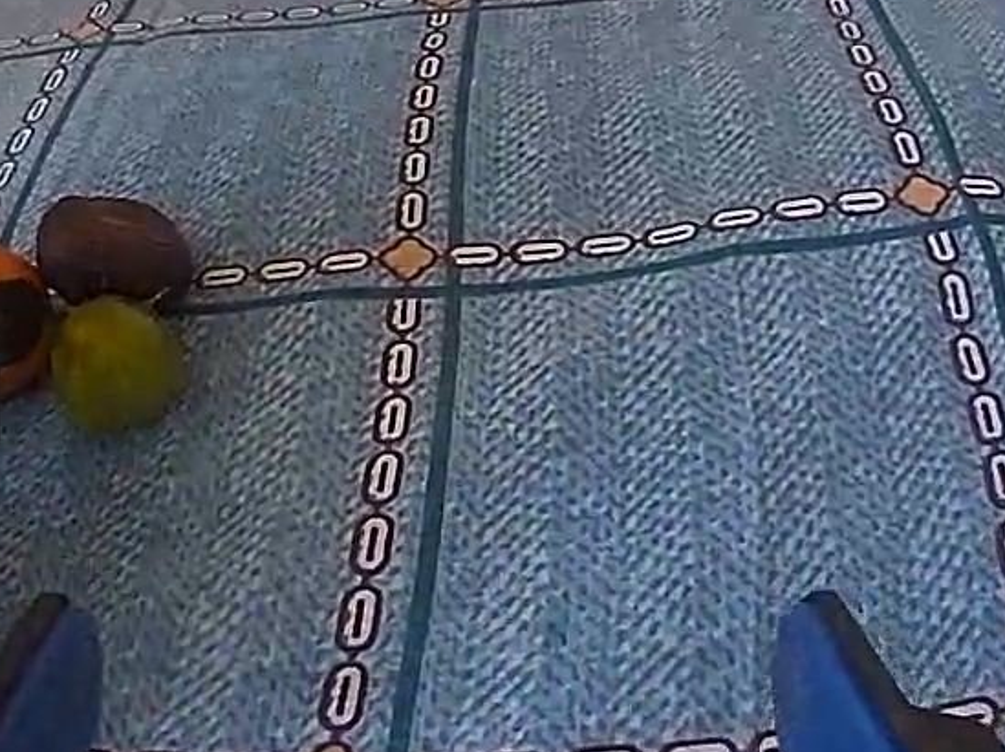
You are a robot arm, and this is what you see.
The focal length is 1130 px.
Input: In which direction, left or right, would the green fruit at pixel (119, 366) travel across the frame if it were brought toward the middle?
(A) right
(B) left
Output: (A)
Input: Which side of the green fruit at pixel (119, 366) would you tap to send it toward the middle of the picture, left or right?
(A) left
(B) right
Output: (A)
